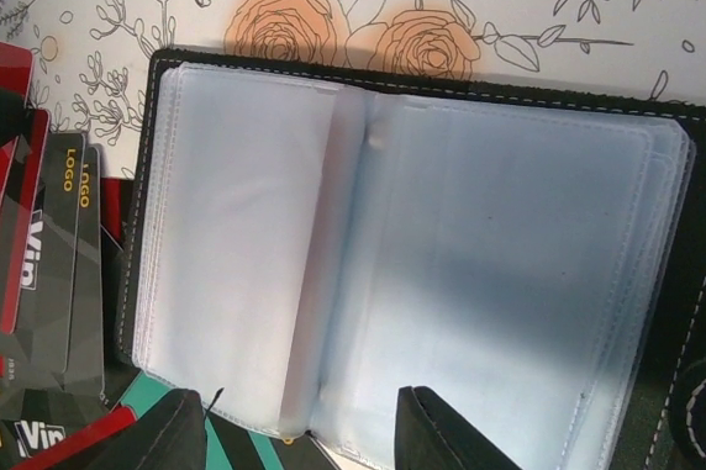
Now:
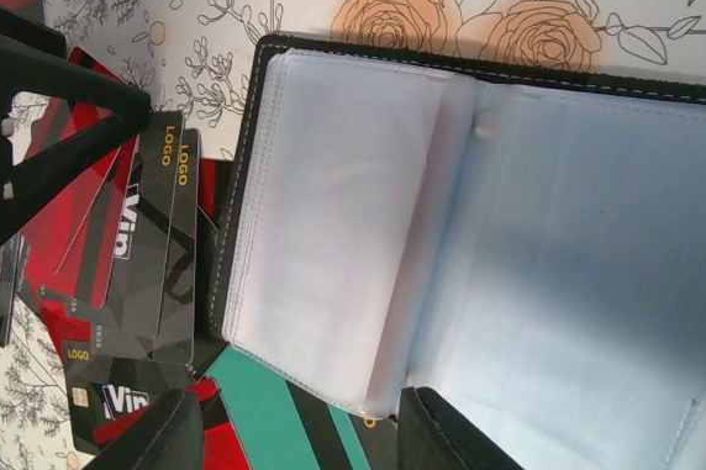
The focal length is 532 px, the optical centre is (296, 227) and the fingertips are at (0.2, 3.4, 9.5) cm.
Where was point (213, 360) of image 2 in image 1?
[126, 389]
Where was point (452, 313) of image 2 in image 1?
[358, 325]
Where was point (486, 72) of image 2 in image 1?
[375, 82]
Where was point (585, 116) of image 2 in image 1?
[468, 124]
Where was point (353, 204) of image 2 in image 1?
[254, 221]
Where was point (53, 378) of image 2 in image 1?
out of view
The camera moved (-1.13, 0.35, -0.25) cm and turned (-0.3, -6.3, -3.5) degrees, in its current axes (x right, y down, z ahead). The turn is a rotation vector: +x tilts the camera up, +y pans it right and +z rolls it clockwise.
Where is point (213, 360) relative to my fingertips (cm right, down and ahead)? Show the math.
Match in image 1: (126, 389)
Lens distortion: small
Without the rotation = (126, 389) rotated by (0.3, 6.3, 3.5) degrees = (180, 373)
Parallax in x = 180 - 213 = -33 px
Pixels from centre = 180 - 296 = -116 px
Depth = (focal length · move right - pixels from centre · move ahead) / parallax = (532 · (-1.13) - (-116) · (-0.25)) / (-33) = (-601.16 - 29) / (-33) = -630.16 / (-33) = 19.1 cm
Right of the camera = (x - centre x) · depth / focal length = (213 - 296) · 19.1 / 532 = -3.0 cm
Down from the camera = (y - centre y) · depth / focal length = (360 - 227) · 19.1 / 532 = 4.8 cm
From the fingertips = (right, down, depth) - fingertips = (-3.0, 4.8, 19.1) - (0.2, 3.4, 9.5) = (-3.2, 1.4, 9.6) cm
Between the fingers? no
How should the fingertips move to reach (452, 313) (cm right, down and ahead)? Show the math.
Match in image 1: (358, 325)
Lens distortion: small
Without the rotation = (358, 325) rotated by (0.3, 6.3, 3.5) degrees = (412, 329)
Parallax in x = 412 - 452 = -40 px
Pixels from centre = 412 - 296 = 116 px
Depth = (focal length · move right - pixels from centre · move ahead) / parallax = (532 · (-1.13) - 116 · (-0.25)) / (-40) = (-601.16 - (-29)) / (-40) = -572.16 / (-40) = 14.3 cm
Right of the camera = (x - centre x) · depth / focal length = (452 - 296) · 14.3 / 532 = 4.2 cm
Down from the camera = (y - centre y) · depth / focal length = (313 - 227) · 14.3 / 532 = 2.3 cm
From the fingertips = (right, down, depth) - fingertips = (4.2, 2.3, 14.3) - (0.2, 3.4, 9.5) = (4.0, -1.1, 4.8) cm
Between the fingers? no
